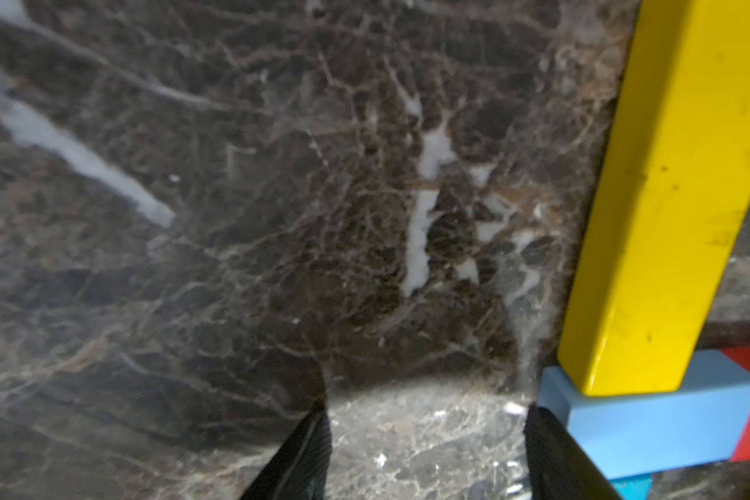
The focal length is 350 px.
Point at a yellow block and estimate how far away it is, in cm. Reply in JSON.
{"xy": [727, 23], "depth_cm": 6.3}
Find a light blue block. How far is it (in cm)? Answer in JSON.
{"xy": [638, 434], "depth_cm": 9.4}
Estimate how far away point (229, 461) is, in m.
0.093
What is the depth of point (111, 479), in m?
0.088
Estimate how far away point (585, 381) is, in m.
0.087
